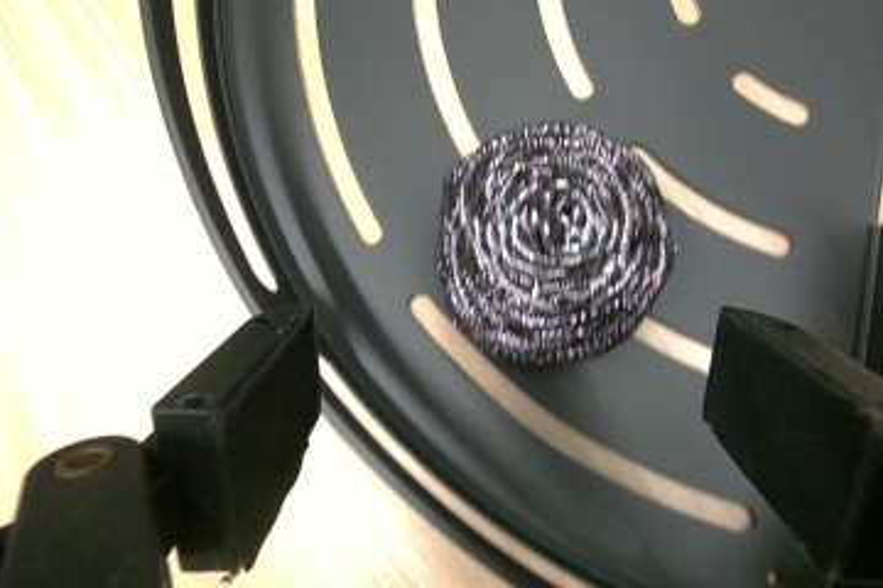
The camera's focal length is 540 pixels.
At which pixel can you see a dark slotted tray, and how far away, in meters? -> (800, 72), 0.165 m
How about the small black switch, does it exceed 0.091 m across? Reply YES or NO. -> No small black switch visible.
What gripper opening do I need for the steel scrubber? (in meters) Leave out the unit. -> 0.057
